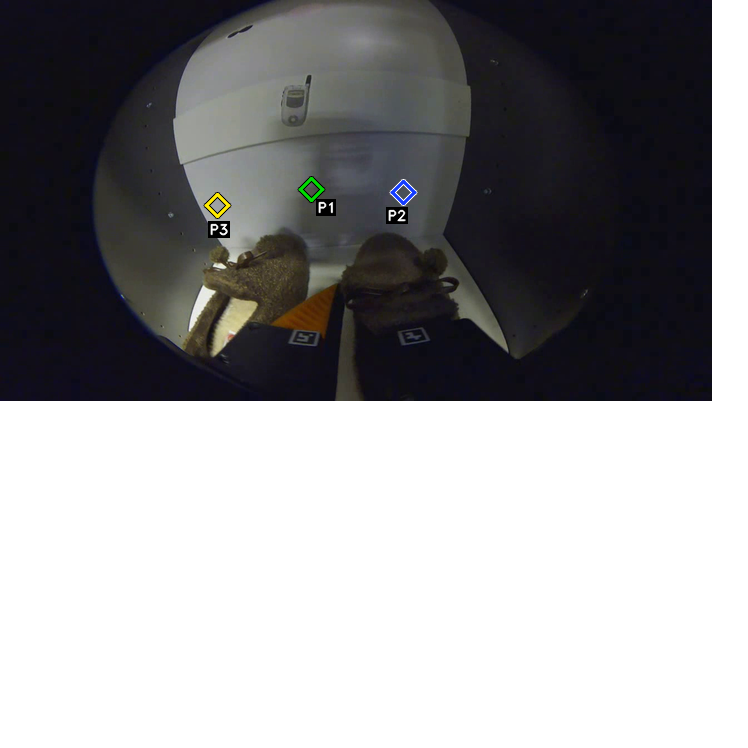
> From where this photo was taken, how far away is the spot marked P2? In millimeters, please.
197
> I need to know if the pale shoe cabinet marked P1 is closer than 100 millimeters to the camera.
no
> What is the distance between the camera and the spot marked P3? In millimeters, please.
180
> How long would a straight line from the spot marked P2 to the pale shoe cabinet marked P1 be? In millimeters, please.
99
